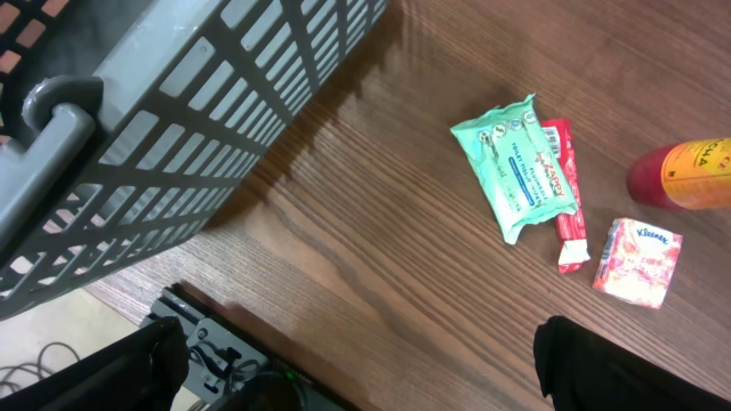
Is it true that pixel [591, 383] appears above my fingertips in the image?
No.
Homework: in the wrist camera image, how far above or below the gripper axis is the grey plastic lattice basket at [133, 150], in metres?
0.027 up
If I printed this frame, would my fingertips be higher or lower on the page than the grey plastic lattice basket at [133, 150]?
Lower.
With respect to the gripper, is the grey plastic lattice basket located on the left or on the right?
left
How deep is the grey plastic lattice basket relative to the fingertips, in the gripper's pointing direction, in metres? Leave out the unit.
0.074
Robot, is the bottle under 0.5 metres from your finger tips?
Yes.
